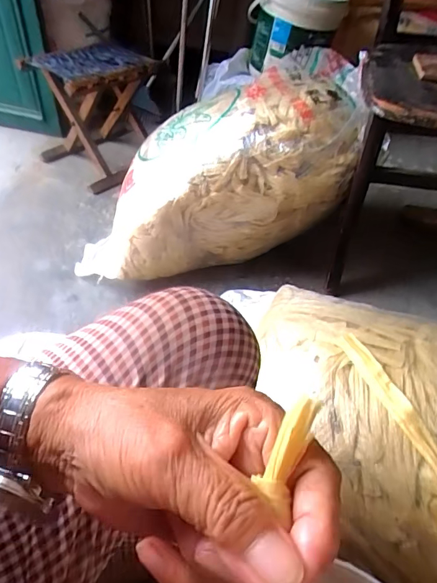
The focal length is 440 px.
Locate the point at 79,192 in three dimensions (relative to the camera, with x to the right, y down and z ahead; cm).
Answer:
(-39.7, -28.2, 126.0)

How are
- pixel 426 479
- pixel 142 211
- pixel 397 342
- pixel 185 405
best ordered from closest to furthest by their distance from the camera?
1. pixel 185 405
2. pixel 426 479
3. pixel 397 342
4. pixel 142 211

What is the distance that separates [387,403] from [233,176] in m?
0.504

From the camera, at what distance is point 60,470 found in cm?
19.3

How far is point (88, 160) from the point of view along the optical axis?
1314mm

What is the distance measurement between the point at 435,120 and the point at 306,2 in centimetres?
106.1

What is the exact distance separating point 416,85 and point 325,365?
0.534 m

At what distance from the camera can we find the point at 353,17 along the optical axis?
68.50 inches

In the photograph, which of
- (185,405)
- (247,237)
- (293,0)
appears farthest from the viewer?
(293,0)

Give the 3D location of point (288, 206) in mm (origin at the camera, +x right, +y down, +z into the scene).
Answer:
(134, -164, 850)

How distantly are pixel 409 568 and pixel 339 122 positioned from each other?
70.8 cm

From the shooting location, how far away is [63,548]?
0.894 feet

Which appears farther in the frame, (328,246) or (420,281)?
(420,281)

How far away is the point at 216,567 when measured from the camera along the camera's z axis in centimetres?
15.4

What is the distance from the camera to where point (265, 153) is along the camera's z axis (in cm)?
81.2

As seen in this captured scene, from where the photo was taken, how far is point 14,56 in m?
1.326

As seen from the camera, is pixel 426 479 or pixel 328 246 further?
pixel 328 246

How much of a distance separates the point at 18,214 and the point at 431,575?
1.155 meters

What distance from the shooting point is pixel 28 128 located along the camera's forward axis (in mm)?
1499

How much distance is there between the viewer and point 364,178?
0.813 m

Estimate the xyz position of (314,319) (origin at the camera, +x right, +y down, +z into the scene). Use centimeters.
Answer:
(14.0, 4.1, 64.7)

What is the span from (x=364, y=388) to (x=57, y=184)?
110.6 centimetres

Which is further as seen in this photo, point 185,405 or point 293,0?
point 293,0
